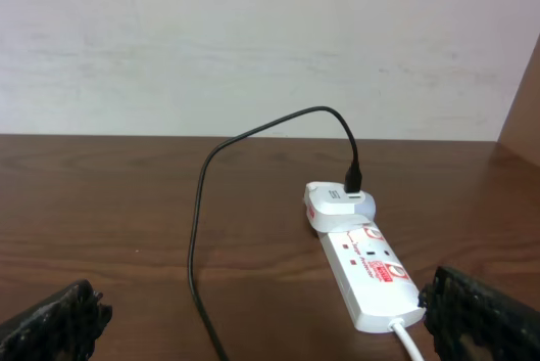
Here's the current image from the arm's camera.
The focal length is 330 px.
Prompt: Find a socket and give the pixel. Answer in JSON.
Response: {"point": [369, 271]}

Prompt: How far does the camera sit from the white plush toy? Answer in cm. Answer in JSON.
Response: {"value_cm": null}

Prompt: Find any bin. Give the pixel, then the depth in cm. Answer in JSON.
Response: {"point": null, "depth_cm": null}

Prompt: Locate a white adapter and estimate the distance from the camera (cm). Answer in JSON.
Response: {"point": [332, 200], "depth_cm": 34.3}

